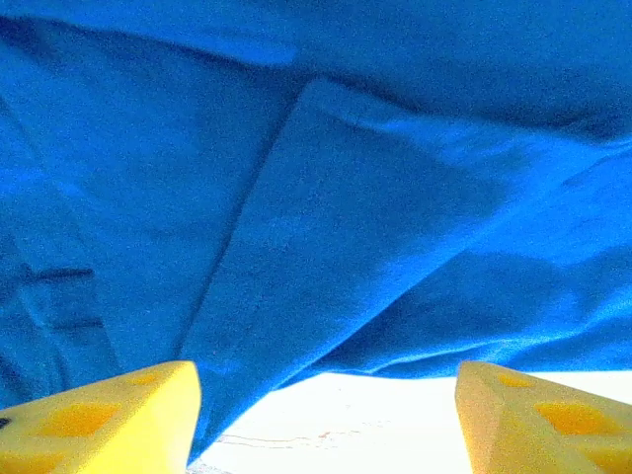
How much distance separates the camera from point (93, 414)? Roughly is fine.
0.07 m
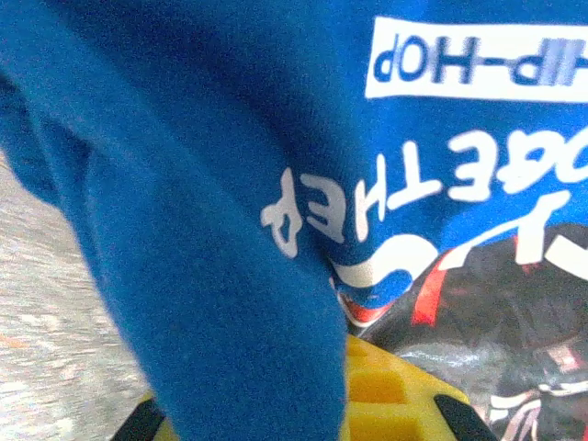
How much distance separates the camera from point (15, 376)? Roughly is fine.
0.11 m
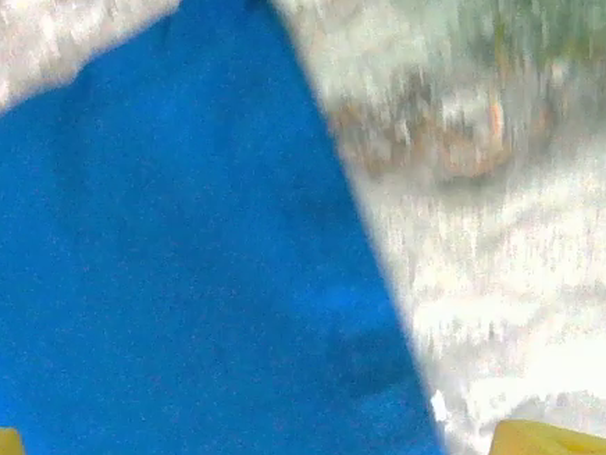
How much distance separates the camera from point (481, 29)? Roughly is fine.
0.14 m
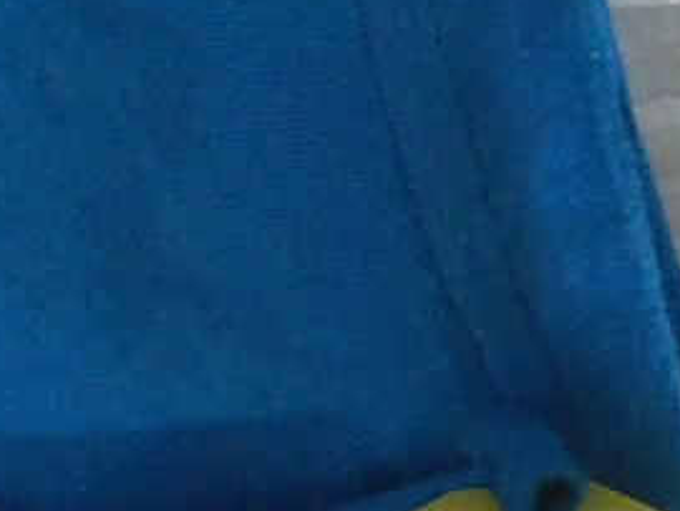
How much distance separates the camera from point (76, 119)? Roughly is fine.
0.10 m
